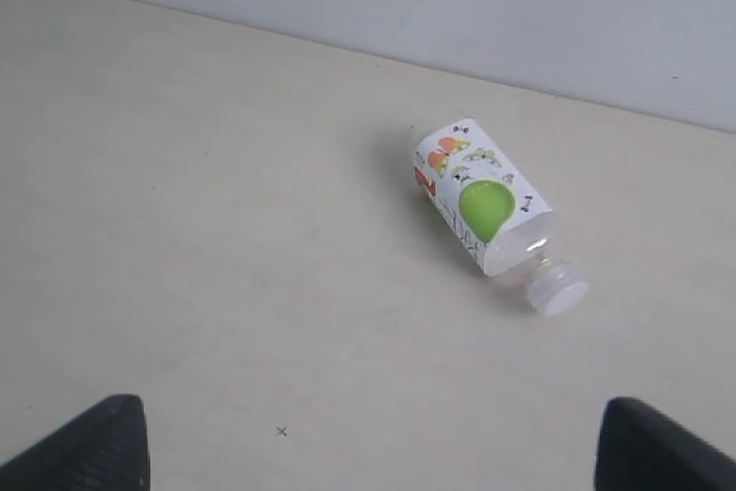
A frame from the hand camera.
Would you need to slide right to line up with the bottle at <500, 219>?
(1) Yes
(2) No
1
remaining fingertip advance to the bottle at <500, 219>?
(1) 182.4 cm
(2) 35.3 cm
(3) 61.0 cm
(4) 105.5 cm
2
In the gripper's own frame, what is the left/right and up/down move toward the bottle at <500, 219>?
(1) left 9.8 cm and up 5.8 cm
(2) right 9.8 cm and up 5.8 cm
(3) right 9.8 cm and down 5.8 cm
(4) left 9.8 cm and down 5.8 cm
3
